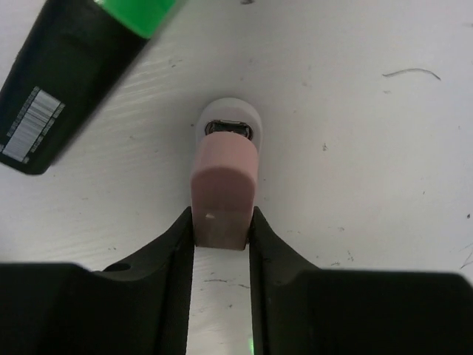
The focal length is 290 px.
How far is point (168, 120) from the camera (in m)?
0.120
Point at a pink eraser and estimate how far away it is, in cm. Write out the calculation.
Pixel: (224, 179)
Opposite edges: (190, 186), (255, 193)
Apparent span = sqrt((255 - 190)^2 + (193 - 186)^2) = 65 px
Real span ≈ 2.5 cm
Depth = focal length * real span / apparent span = 290 * 2.5 / 65 = 11.2 cm
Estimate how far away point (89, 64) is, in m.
0.089
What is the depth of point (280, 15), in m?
0.103
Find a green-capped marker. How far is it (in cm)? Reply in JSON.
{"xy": [81, 44], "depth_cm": 8.5}
